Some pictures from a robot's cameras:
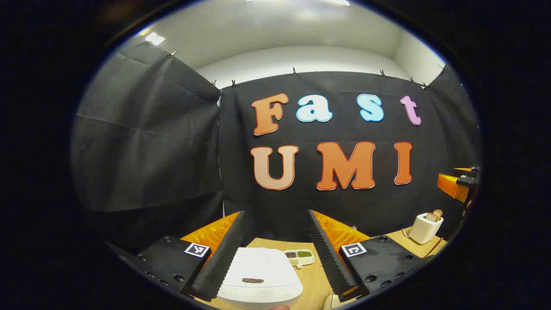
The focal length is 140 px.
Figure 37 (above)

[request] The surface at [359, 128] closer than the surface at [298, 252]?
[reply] no
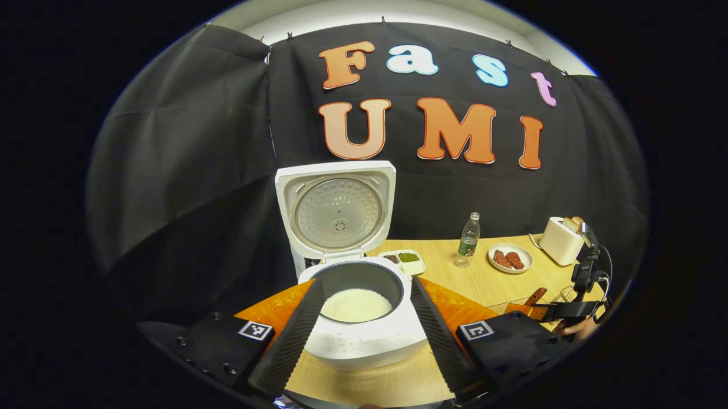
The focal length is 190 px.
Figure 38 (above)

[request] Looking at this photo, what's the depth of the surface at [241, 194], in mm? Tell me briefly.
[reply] Close to 660 mm.
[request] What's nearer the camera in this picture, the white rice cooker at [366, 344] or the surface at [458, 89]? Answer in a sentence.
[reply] That's the white rice cooker at [366, 344].
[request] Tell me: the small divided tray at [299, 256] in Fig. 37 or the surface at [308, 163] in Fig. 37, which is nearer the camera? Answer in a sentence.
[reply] The small divided tray at [299, 256] in Fig. 37 is closest.
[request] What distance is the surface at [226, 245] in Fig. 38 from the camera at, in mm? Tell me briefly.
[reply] 568 mm.
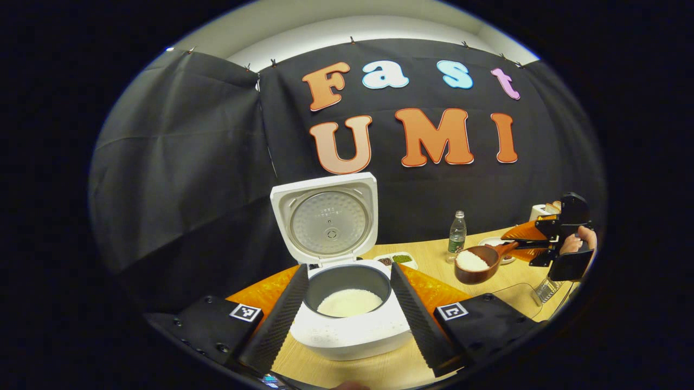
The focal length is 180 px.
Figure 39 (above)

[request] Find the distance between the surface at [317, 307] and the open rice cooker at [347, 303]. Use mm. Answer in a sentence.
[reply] The distance is about 83 mm.
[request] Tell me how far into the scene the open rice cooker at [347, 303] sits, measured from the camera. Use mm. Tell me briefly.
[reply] Estimated at 388 mm.
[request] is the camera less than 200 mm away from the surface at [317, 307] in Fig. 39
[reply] no
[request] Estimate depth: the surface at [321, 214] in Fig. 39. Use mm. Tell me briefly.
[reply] 386 mm from the camera.
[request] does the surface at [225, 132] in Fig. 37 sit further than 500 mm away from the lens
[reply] yes
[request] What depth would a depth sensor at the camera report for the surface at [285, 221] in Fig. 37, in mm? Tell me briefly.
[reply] About 825 mm from the camera.
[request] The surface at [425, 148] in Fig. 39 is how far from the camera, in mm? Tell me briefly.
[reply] Estimated at 712 mm.
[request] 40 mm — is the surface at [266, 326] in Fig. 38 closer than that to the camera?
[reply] no
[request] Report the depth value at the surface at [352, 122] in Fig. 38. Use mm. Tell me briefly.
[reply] Around 759 mm.
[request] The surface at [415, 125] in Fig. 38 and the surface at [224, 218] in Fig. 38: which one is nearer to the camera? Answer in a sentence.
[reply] The surface at [224, 218] in Fig. 38 is the nearer one.
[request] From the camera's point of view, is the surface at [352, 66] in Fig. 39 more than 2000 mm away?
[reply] no
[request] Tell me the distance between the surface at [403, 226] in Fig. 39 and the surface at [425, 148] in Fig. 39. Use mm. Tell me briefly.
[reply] About 462 mm, straight-line.
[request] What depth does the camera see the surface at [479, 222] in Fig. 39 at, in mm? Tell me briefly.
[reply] 723 mm or so.
